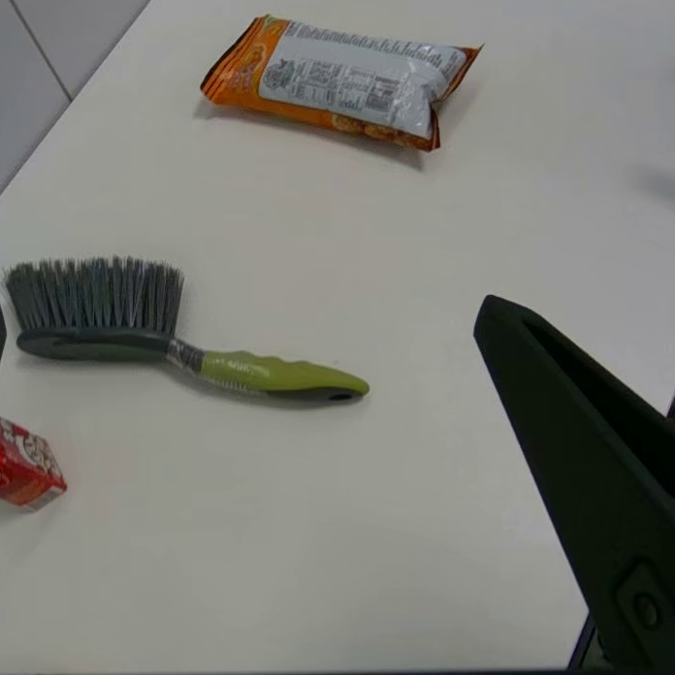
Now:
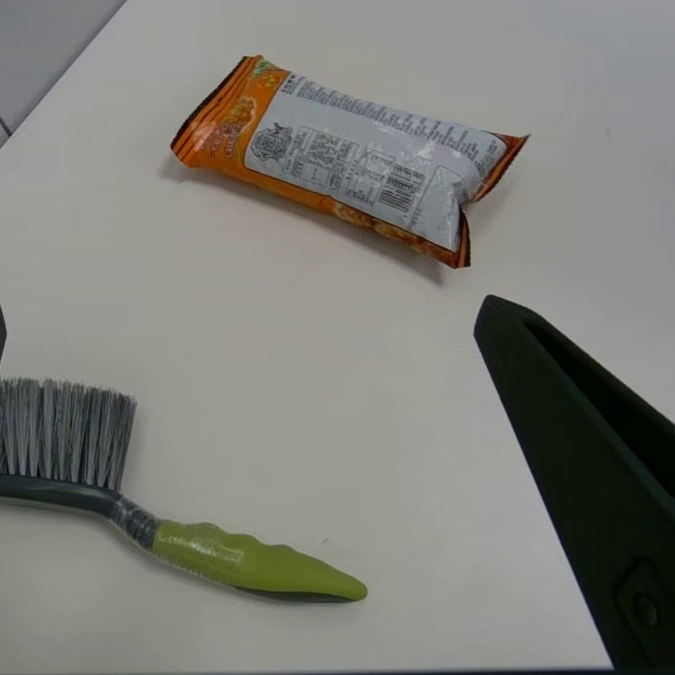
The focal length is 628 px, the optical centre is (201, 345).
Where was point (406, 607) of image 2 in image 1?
[399, 401]
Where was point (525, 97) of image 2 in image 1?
[486, 23]
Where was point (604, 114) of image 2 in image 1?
[551, 29]
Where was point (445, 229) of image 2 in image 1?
[419, 121]
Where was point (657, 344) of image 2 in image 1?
[593, 194]
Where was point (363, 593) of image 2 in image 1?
[366, 387]
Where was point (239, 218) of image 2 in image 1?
[258, 140]
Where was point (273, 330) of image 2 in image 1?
[289, 218]
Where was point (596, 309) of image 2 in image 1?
[545, 174]
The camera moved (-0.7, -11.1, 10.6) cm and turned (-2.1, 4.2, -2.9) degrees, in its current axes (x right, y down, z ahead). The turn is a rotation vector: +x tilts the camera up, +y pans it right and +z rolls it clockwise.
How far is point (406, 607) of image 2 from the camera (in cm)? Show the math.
Same point in image 1: (399, 401)
Lens distortion: small
Corrected for the turn = (399, 401) rotated by (2.1, -4.2, 2.9) degrees = (347, 386)
Disparity in y = 386 − 607 = -221 px
Pixels from centre = 386 − 345 = 41 px
Depth = (focal length × move down − pixels from centre × move ahead) ÷ disparity = (628 × (-11.1) − 41 × 10.6) ÷ (-221) = (-6970.8 − 434.6) ÷ (-221) = -7405.4 ÷ (-221) = 33.5 cm
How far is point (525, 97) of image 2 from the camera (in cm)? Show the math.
Same point in image 1: (486, 23)
Lens distortion: small
Corrected for the turn = (486, 23) rotated by (2.1, -4.2, 2.9) degrees = (453, 18)
Disparity in y = 18 − 97 = -79 px
Pixels from centre = 18 − 345 = -327 px
Depth = (focal length × move down − pixels from centre × move ahead) ÷ disparity = (628 × (-11.1) − (-327) × 10.6) ÷ (-79) = (-6970.8 − (-3466.2)) ÷ (-79) = -3504.6 ÷ (-79) = 44.4 cm
